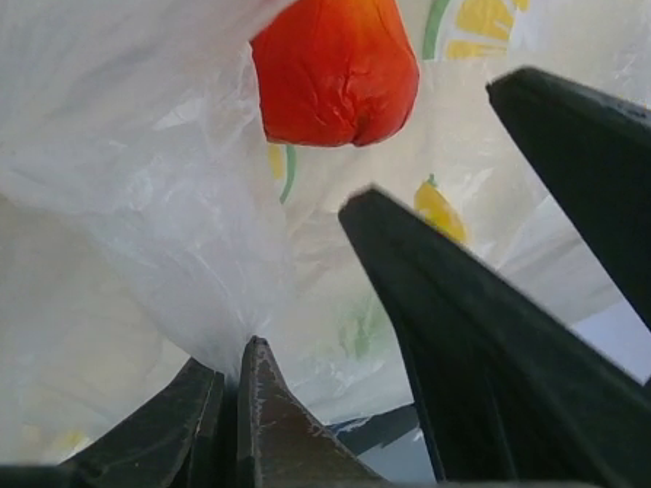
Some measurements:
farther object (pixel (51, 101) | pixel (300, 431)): Pixel (51, 101).
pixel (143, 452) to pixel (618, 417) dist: 0.06 metres.
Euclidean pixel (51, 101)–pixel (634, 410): 0.14 metres.
